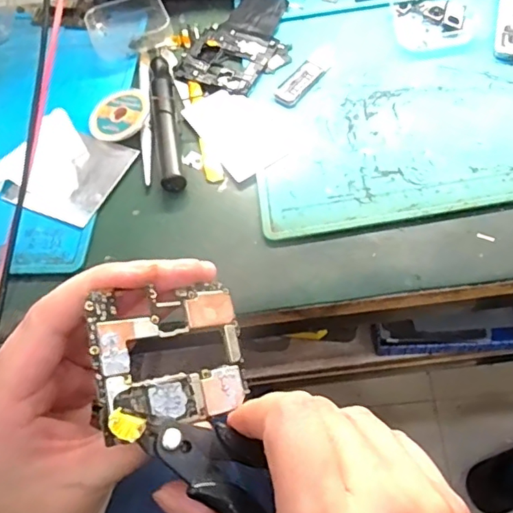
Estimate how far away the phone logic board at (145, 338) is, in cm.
21.1
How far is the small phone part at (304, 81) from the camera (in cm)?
39.1
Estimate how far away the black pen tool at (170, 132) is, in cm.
37.2
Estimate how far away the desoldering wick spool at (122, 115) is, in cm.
37.5
